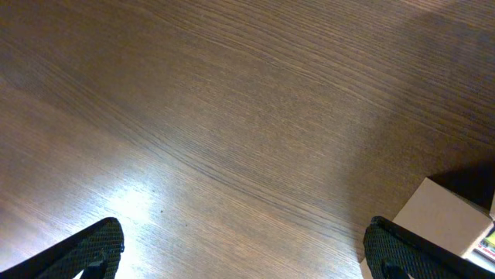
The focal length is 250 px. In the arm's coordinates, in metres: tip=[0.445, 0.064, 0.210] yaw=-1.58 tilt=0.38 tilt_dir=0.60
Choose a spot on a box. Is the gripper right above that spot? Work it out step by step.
Box: pixel (438, 215)
Spot straight below the gripper: (288, 142)
Error right in the image ≈ 0.145 m
Error up in the image ≈ -0.054 m
Image right, in the arm's axes = (cos(yaw), sin(yaw)) = (cos(-1.58), sin(-1.58)) = (-0.009, -1.000)
Image up, in the arm's axes = (-sin(yaw), cos(yaw)) = (1.000, -0.009)
Move = error right × image right + error up × image up = 0.145 × (-0.009, -1.000) + (-0.054) × (1.000, -0.009) = (-0.055, -0.145) m
New position = tip + move = (0.445, 0.064) + (-0.055, -0.145) = (0.390, -0.081) m
Distance to move = √((-0.055)² + (-0.145)²) = 0.155 m
Lined up (within 0.02 m)? 0.155 ≥ 0.02, so no
